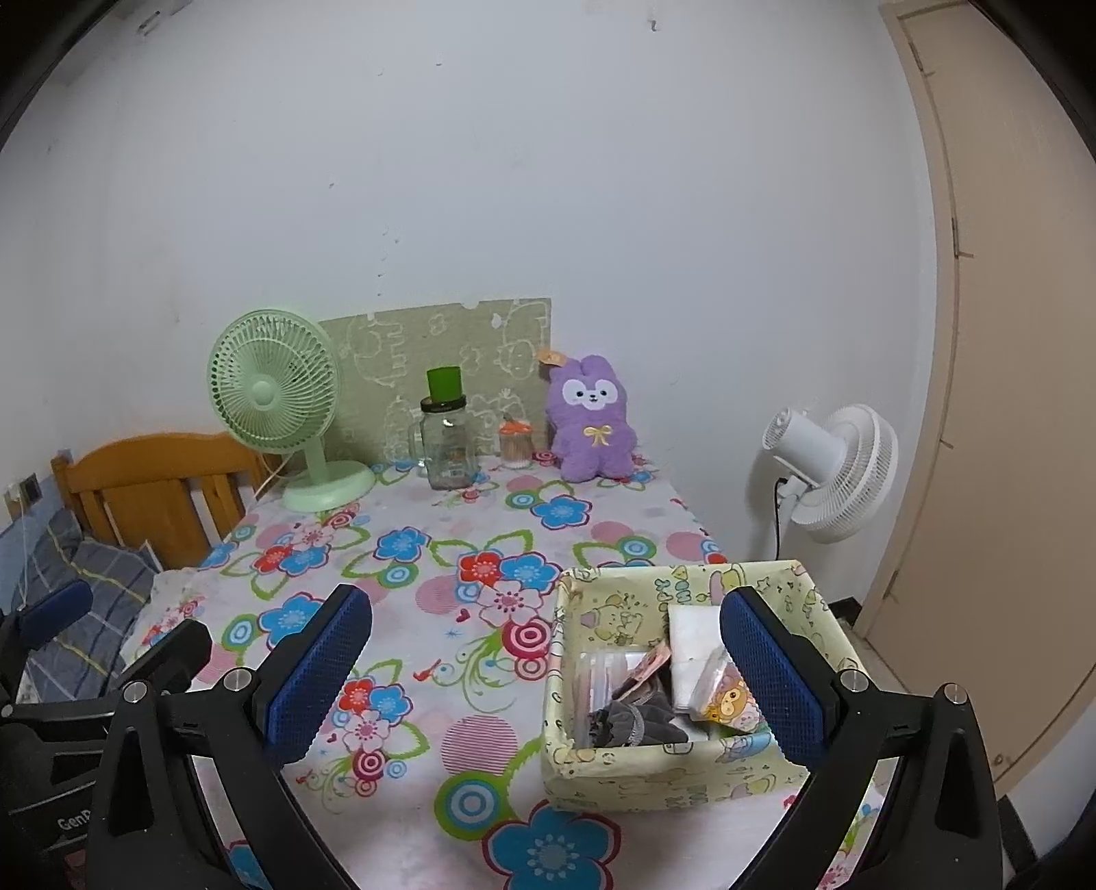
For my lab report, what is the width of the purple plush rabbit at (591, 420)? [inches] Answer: 5.0 inches
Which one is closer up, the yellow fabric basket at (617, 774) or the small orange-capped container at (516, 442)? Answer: The yellow fabric basket
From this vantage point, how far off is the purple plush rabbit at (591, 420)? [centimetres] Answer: 65.9 centimetres
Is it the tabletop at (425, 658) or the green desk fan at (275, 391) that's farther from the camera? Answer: The green desk fan
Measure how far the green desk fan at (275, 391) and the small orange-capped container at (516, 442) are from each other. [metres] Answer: 0.391 metres
